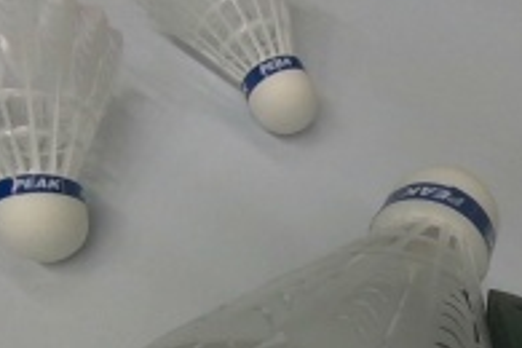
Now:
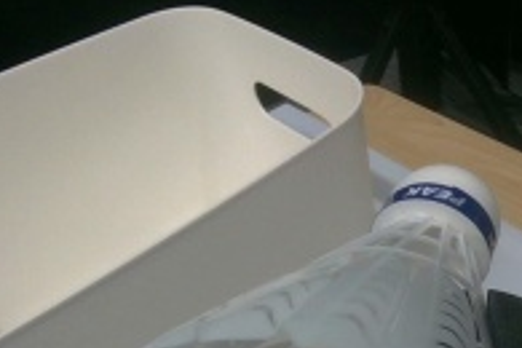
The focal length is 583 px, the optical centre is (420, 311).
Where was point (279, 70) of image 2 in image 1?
out of view
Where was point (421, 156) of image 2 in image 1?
out of view
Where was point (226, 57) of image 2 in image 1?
out of view
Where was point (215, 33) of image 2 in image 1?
out of view
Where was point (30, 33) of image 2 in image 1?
out of view
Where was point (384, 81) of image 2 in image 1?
out of view
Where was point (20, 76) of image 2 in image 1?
out of view
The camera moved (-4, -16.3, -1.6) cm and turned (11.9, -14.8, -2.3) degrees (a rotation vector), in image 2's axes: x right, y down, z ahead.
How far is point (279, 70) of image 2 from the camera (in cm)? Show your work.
In image 1: out of view, so can't triangulate
Estimated depth ≈ 34.3 cm
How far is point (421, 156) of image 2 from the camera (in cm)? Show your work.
In image 1: out of view, so can't triangulate
Estimated depth ≈ 52.4 cm
